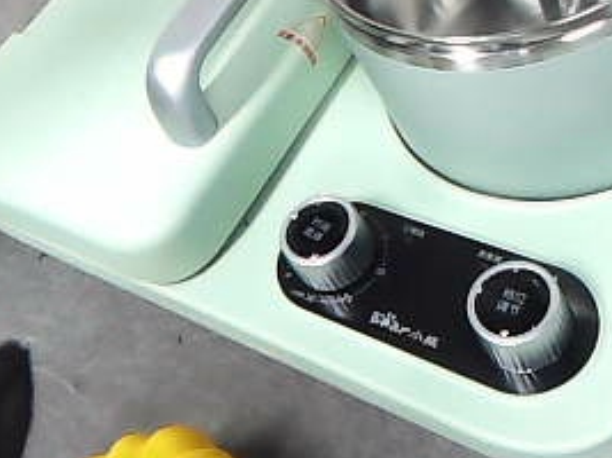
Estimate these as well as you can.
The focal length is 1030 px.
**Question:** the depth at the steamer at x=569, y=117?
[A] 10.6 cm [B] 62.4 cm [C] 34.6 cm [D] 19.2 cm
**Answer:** C

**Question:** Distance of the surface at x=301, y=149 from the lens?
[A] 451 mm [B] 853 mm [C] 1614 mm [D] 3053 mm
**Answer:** A

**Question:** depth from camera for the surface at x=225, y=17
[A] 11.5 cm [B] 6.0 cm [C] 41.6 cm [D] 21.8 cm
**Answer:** C

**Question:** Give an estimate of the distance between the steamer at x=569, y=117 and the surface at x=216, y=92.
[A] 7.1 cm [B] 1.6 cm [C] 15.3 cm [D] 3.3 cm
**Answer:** C

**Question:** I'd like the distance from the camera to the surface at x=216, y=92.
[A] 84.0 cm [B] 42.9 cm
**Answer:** B

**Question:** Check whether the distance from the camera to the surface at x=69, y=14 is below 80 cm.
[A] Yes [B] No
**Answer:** A

